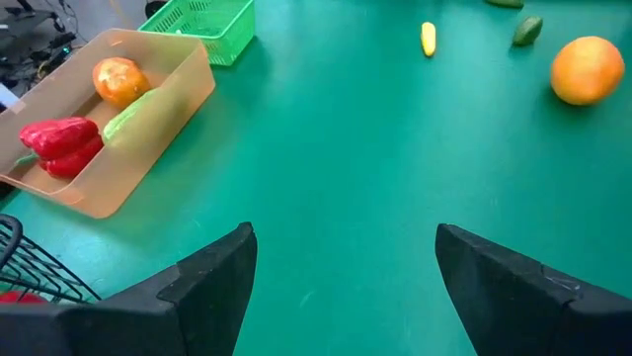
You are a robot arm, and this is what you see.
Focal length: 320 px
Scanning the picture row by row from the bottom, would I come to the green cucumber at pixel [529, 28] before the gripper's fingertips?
no
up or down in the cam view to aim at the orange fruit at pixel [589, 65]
up
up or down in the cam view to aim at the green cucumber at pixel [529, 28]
up
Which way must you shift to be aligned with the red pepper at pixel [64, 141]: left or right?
left
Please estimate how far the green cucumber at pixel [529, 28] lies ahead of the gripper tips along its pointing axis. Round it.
34 centimetres
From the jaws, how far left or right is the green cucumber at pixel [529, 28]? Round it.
25 centimetres to the right
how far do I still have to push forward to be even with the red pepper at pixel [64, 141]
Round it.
26 centimetres
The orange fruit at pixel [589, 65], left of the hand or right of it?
right
